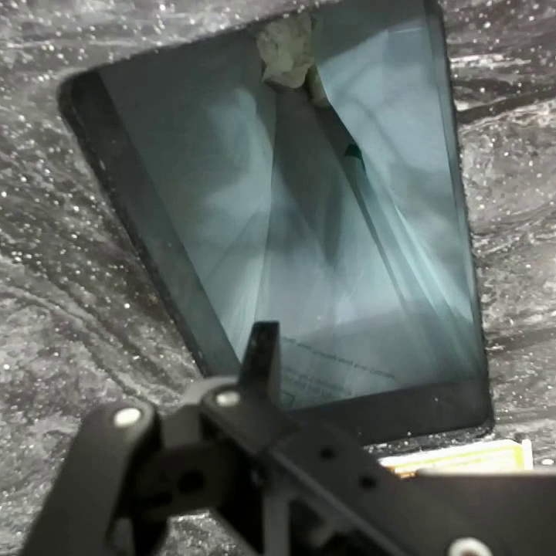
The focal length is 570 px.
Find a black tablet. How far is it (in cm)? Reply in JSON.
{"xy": [196, 155], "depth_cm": 22.8}
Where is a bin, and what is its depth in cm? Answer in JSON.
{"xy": [155, 225], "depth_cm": 24.6}
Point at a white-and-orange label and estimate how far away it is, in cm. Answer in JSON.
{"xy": [468, 457], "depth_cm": 33.7}
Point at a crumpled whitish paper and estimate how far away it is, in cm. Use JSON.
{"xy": [288, 51], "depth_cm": 20.5}
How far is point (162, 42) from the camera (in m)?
0.202
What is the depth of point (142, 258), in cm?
25.6
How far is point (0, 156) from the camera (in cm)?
22.7
